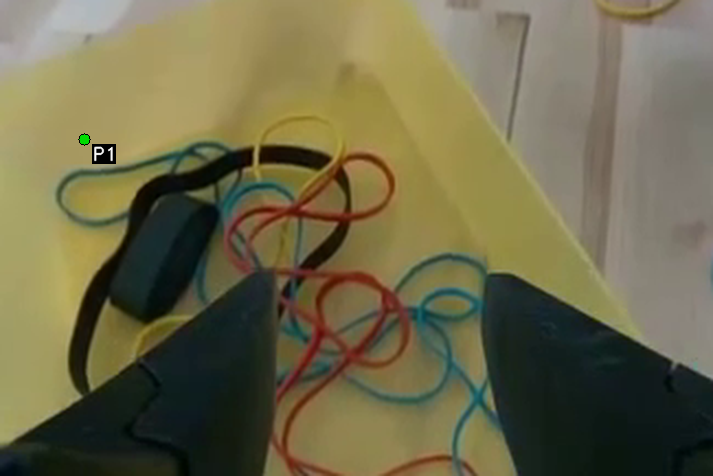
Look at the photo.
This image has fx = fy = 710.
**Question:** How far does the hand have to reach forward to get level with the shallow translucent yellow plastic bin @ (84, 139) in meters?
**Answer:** about 0.22 m

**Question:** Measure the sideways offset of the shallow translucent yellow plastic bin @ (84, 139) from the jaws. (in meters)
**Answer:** left: 0.12 m

